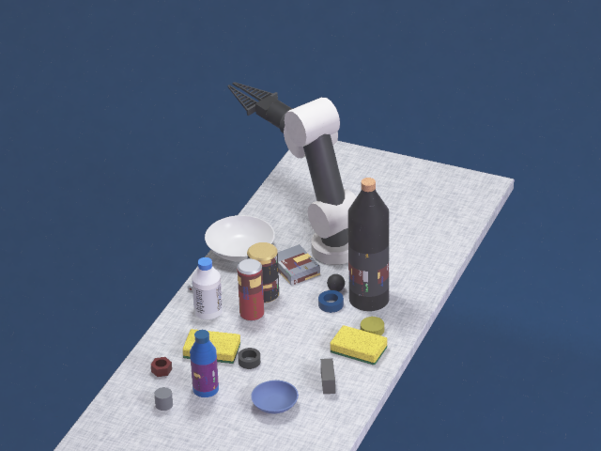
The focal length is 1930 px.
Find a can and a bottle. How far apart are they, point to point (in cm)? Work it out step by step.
Can: at (251, 289), depth ≈ 411.3 cm
Bottle: at (204, 365), depth ≈ 391.9 cm
Offset in the image plane ≈ 17.3 cm
Depth offset = 411.3 - 391.9 = 19.4 cm
Straight-line distance = sqrt(offset in the image plane^2 + depth offset^2) = sqrt(17.3^2 + 19.4^2) = 26.0 cm
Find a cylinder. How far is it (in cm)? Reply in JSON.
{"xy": [163, 398], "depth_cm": 392.1}
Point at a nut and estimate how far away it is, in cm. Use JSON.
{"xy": [161, 366], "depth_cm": 405.2}
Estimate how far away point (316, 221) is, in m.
4.289
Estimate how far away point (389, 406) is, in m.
5.004
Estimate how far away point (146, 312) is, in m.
5.348
